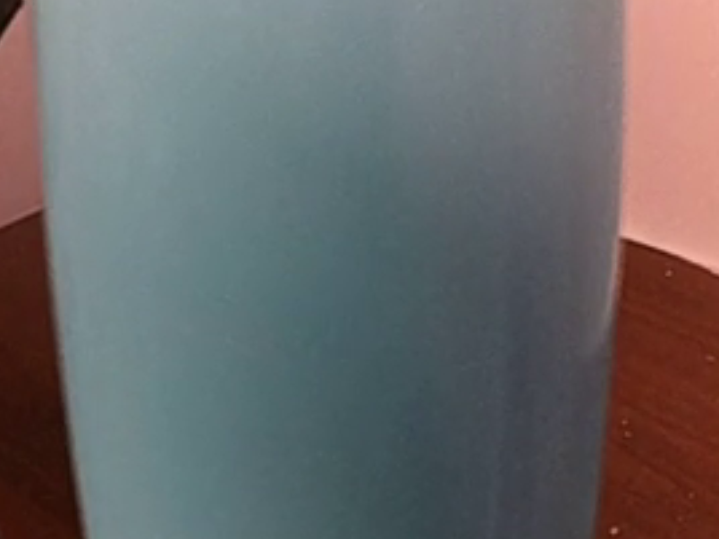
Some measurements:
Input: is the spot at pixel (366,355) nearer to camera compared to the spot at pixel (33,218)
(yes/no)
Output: Yes
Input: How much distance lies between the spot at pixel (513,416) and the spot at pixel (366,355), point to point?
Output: Looks like 0.008 m.
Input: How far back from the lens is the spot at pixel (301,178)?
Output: It's roughly 0.038 m from the lens.
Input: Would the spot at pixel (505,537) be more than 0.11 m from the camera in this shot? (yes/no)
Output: No
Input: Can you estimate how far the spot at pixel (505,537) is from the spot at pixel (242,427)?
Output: It comes to 0.015 m.
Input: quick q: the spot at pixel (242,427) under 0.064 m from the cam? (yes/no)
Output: Yes
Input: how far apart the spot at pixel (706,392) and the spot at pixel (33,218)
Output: Best guess: 0.581 m.
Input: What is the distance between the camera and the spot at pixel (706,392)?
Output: Approximately 0.538 m.
